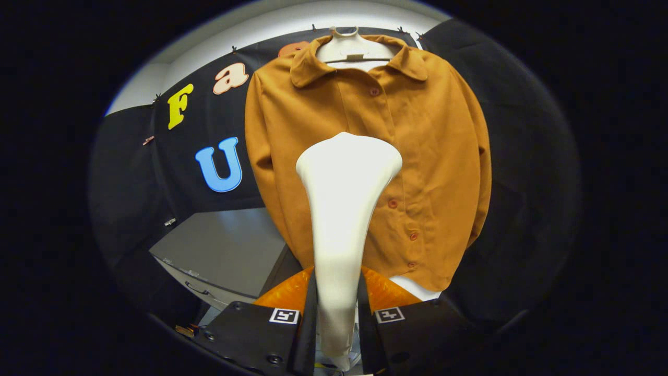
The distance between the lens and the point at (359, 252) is 11.8 cm.
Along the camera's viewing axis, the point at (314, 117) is 23.4 cm out.
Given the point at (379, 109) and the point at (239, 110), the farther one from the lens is the point at (239, 110).
